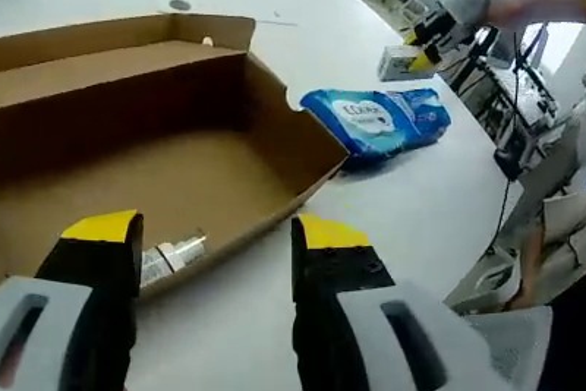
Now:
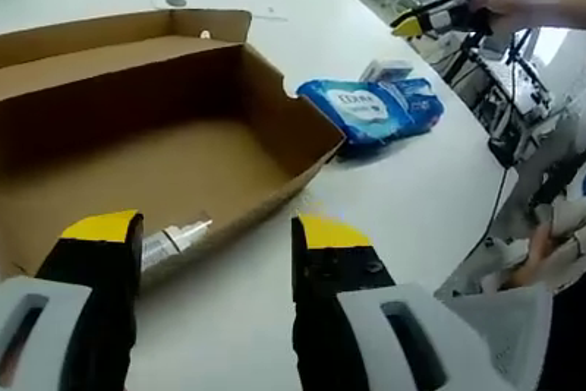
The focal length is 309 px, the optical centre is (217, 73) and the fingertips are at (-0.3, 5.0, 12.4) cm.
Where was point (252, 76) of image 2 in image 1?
[255, 87]
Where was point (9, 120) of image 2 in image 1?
[3, 130]
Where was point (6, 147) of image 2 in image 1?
out of view
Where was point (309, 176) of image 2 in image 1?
[312, 192]
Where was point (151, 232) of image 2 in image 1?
[145, 247]
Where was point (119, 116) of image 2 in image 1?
[117, 126]
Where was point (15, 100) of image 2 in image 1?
[10, 109]
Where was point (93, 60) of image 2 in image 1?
[92, 67]
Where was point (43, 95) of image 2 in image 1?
[39, 104]
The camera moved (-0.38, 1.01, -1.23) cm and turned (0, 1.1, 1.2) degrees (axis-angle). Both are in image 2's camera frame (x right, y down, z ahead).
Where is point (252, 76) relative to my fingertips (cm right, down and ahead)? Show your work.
In image 1: (255, 87)
Lens distortion: small
Corrected for the turn = (255, 87) rotated by (0, -1.1, -1.2) degrees = (249, 86)
Parallax in y = 86 - 76 = 10 px
Pixels from centre = 86 - 73 = 13 px
Depth = (focal length × move down - pixels from centre × move ahead) / parallax = (309 × 1.01 - 13 × (-1.23)) / 10 = (312.09 - (-15.99)) / 10 = 328.08 / 10 = 32.8 cm
Right of the camera = (x - centre x) × depth / focal length = (252 - 217) × 32.8 / 309 = 3.7 cm
Down from the camera = (y - centre y) × depth / focal length = (76 - 73) × 32.8 / 309 = 0.3 cm
Offset = (right, down, depth) - fingertips = (3.7, 0.3, 32.8) - (-0.3, 5.0, 12.4) = (4.0, -4.7, 20.4) cm
Between the fingers? no
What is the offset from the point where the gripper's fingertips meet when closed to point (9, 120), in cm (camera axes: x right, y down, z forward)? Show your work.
In image 1: (3, 130)
Lens distortion: too large to triangulate
Estimated depth ≈ 20.2 cm
Right of the camera ≈ -16.4 cm
Down from the camera ≈ 3.7 cm
Offset = (right, down, depth) - fingertips = (-16.4, 3.7, 20.2) - (-0.3, 5.0, 12.4) = (-16.1, -1.3, 7.8) cm
Between the fingers? no
